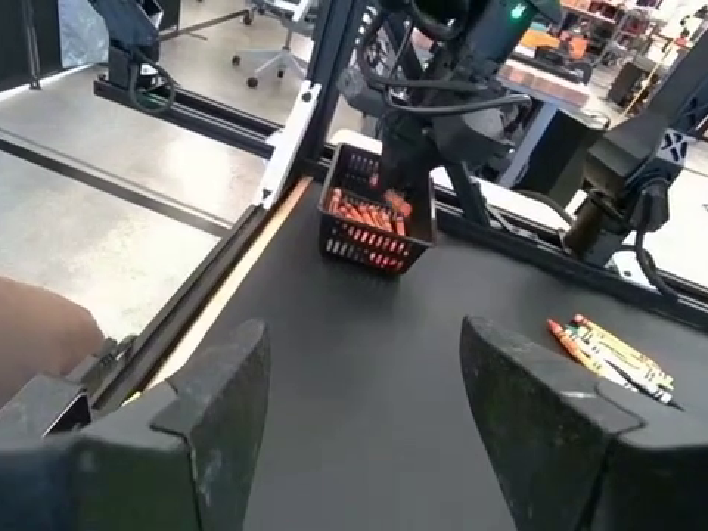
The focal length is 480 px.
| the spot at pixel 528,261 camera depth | 57.5 cm |
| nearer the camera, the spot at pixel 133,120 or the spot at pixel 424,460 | The spot at pixel 424,460 |
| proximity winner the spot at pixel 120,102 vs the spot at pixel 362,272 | The spot at pixel 362,272 |
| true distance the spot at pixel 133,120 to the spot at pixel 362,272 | 213.7 cm |
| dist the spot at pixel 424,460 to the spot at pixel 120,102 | 53.9 cm |
